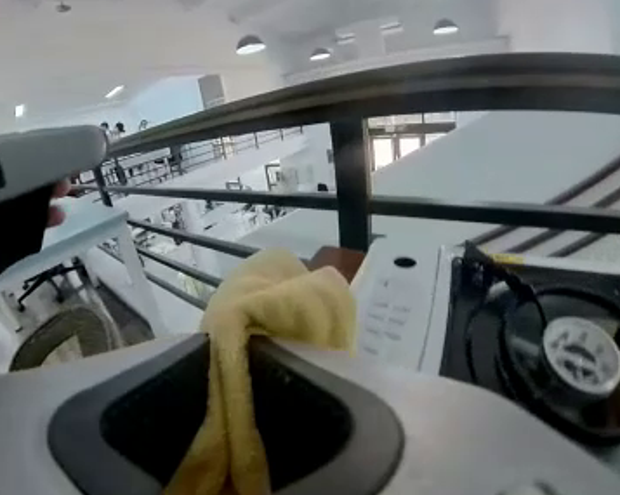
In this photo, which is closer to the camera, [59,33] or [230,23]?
[59,33]

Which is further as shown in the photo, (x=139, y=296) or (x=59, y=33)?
(x=59, y=33)

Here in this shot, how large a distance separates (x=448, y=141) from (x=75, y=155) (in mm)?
2058

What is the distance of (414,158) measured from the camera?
1.87m

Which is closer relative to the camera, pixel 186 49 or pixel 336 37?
pixel 186 49

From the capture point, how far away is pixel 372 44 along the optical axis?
4.86 metres

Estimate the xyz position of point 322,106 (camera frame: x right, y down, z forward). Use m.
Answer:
(0.030, -0.241, 0.426)

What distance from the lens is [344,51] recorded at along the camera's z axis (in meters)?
5.52

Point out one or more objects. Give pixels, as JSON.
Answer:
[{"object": "cloth", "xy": [270, 303]}, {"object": "stove", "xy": [551, 332]}]

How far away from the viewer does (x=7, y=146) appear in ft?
0.20

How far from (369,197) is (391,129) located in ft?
24.32

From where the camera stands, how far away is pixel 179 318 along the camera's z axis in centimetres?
115.5

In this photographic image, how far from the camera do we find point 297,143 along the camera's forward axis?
25.676 ft

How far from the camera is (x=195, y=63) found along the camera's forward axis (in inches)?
166.07

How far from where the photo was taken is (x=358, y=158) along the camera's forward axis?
0.47 metres

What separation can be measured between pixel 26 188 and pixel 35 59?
5342mm

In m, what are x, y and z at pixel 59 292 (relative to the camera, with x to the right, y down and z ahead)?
(-1.901, 0.444, 1.484)
